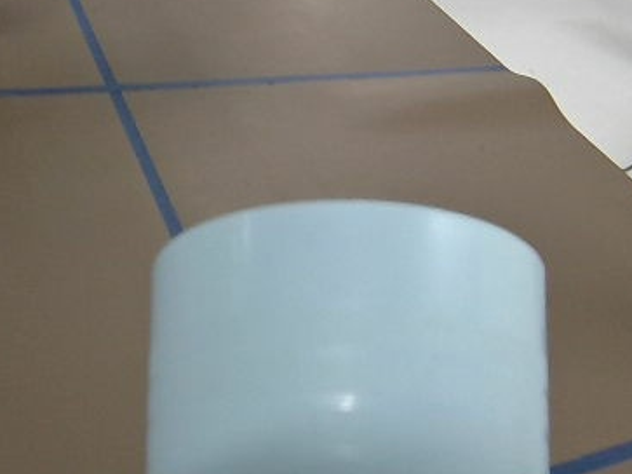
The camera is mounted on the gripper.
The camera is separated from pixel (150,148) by 57.5 cm.
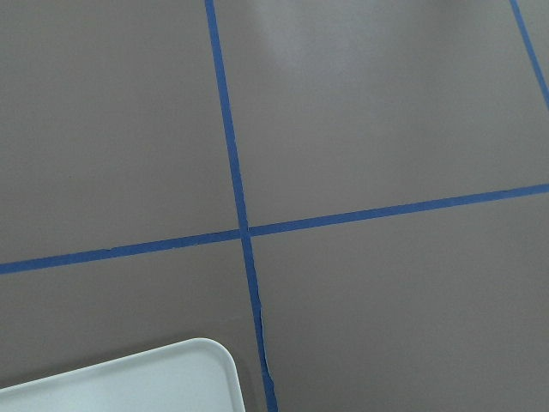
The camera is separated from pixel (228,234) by 40.6 cm.
